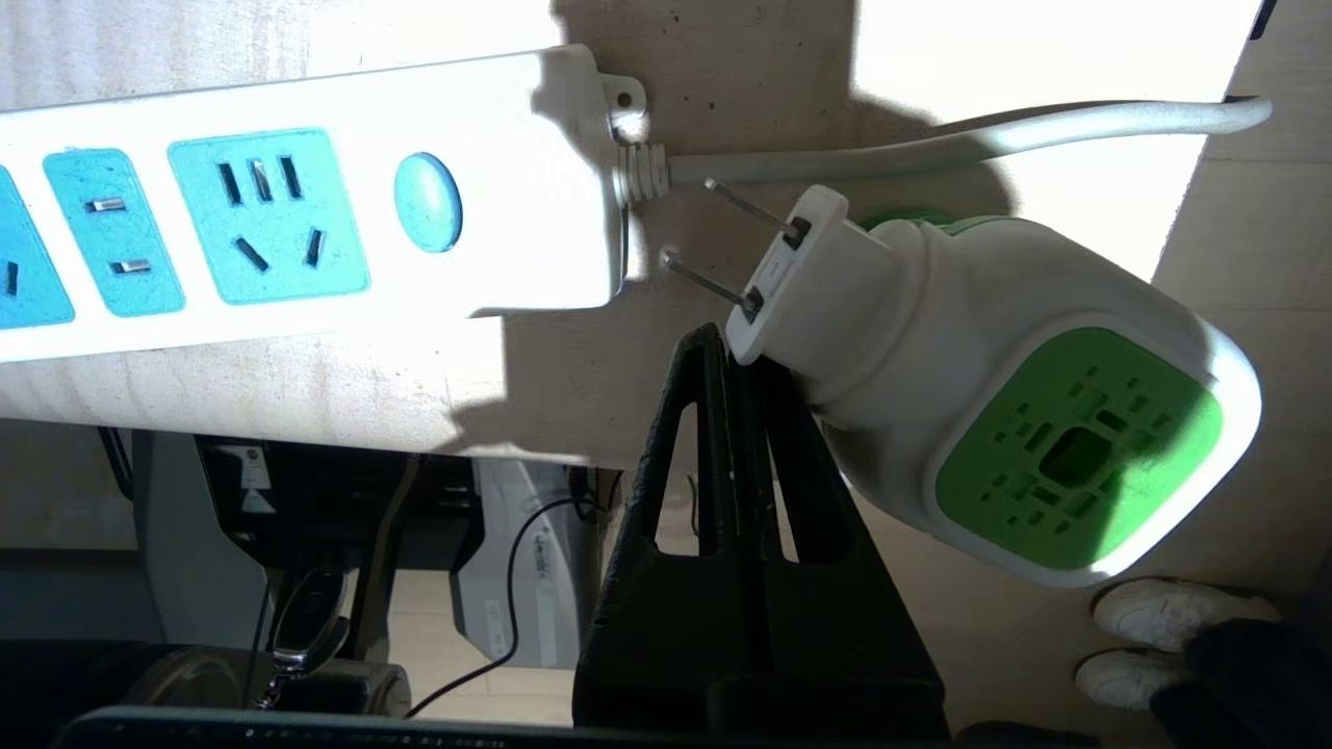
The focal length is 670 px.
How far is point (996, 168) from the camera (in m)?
0.163
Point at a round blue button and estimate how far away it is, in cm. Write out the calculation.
Pixel: (428, 201)
Opposite edges: (418, 152), (437, 250)
Size in pixels = sqrt((437 - 418)**2 + (250 - 152)**2) = 100 px
Real size ~ 2.0 cm
Distance from the camera = focal length * real size / size in pixels = 670 * 2.0 / 100 = 13.4 cm
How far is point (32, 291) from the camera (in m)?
0.150
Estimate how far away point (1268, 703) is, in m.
0.939
